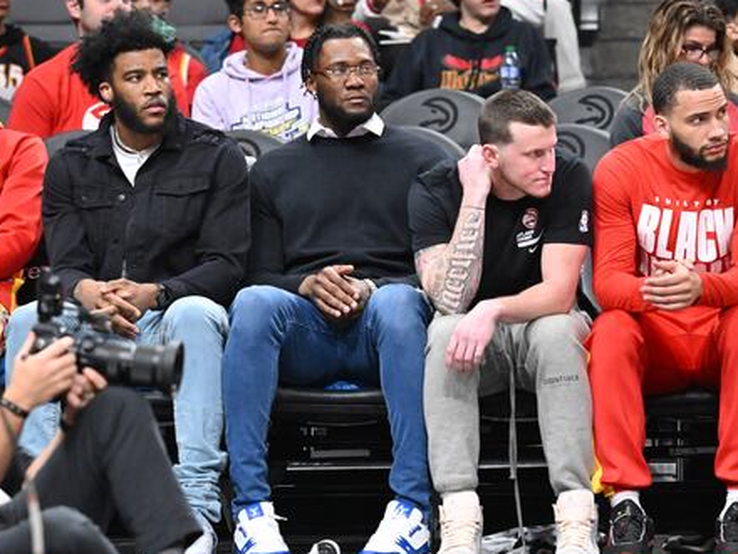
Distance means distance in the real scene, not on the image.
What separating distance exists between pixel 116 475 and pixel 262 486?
11.6 ft

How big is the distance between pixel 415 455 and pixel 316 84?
182 centimetres

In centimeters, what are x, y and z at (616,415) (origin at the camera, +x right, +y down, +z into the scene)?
(71, 40, 1236)

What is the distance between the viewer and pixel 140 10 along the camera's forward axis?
45.9 feet

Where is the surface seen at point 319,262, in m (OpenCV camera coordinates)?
(-0.16, -0.04, 13.61)

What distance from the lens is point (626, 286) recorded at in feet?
41.7

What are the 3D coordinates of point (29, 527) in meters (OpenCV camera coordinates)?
(-0.68, 0.50, 8.57)

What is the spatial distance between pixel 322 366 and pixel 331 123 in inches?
43.8

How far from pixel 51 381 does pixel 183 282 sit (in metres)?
4.49

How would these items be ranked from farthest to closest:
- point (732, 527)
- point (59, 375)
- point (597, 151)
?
point (597, 151) > point (732, 527) > point (59, 375)

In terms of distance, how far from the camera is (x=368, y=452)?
14.8 m

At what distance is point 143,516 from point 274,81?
757 centimetres

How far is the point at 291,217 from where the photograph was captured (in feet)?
45.2

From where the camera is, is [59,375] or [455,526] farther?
[455,526]

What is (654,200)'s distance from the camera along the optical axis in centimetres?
1293

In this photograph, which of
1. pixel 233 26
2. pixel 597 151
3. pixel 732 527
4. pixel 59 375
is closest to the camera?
pixel 59 375

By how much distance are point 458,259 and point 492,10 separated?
17.2 feet

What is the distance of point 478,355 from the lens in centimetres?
1236

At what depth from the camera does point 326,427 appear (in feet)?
44.8

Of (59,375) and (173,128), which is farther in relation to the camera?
(173,128)

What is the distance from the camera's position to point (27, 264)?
1438 cm

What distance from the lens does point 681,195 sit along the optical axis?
12934mm

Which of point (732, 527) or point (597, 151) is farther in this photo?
point (597, 151)
